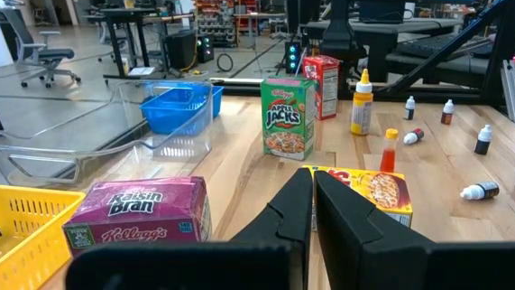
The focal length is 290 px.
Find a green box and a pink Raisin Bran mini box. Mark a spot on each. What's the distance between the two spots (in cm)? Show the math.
Green box: pixel (288, 92), depth ≈ 45.2 cm
Pink Raisin Bran mini box: pixel (153, 210), depth ≈ 17.7 cm
Offset in the image plane ≈ 13.6 cm
Depth offset = 45.2 - 17.7 = 27.5 cm
Straight-line distance = sqrt(offset in the image plane^2 + depth offset^2) = sqrt(13.6^2 + 27.5^2) = 30.7 cm
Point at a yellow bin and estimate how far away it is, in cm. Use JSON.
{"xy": [33, 210], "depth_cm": 32.9}
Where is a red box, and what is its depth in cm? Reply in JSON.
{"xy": [320, 65], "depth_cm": 59.8}
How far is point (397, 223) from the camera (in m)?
0.066
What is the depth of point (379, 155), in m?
0.502
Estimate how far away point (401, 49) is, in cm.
94.9
